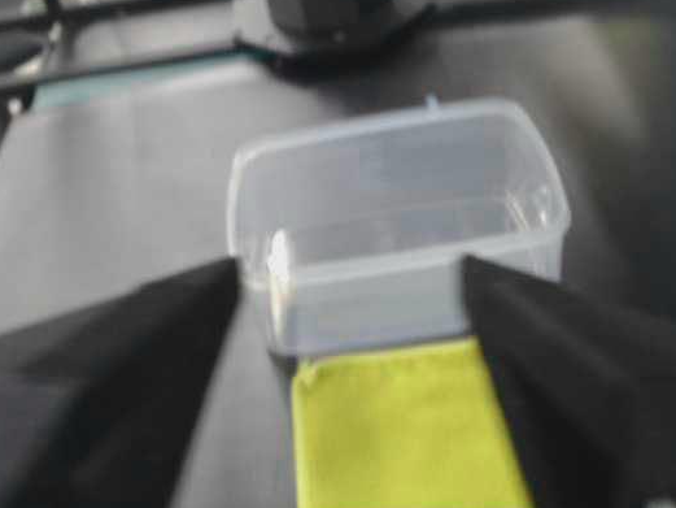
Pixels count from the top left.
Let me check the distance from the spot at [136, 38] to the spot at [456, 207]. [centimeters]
41.4cm
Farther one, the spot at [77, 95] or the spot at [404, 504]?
The spot at [77, 95]
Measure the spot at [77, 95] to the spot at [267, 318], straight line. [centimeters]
37.5cm
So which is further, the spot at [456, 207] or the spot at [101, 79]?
The spot at [101, 79]
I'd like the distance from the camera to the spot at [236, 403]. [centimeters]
49.9cm
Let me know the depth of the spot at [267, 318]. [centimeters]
49.7cm
